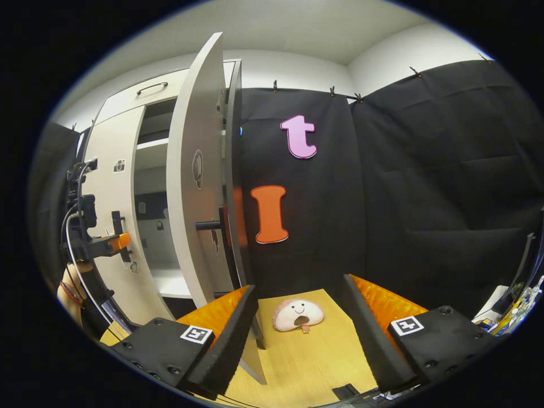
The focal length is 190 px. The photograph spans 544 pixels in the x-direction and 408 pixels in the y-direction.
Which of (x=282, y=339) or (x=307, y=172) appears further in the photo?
(x=307, y=172)

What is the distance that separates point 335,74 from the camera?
1052mm

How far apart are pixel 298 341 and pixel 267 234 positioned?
1.868 feet

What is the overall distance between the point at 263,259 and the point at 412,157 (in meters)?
0.927

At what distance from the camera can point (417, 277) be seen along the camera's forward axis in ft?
1.952

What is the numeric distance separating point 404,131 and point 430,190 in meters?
0.360

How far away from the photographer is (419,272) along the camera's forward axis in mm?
593

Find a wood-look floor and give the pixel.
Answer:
[306,356]

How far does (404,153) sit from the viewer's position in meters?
0.680

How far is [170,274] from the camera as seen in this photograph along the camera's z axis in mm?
516

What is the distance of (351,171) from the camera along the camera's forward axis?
0.917 m

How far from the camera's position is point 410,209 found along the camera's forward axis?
670 millimetres

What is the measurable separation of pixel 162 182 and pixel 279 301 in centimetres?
83.0

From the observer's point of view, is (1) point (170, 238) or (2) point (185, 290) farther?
(1) point (170, 238)

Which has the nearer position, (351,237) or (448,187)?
(448,187)

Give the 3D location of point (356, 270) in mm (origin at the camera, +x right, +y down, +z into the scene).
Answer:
(483, 445, 912)

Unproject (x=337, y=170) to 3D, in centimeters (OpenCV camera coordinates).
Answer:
(34.5, -20.7, 90.7)

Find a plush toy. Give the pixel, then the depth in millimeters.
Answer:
(298, 314), 576 millimeters

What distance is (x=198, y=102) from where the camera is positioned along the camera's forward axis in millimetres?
178
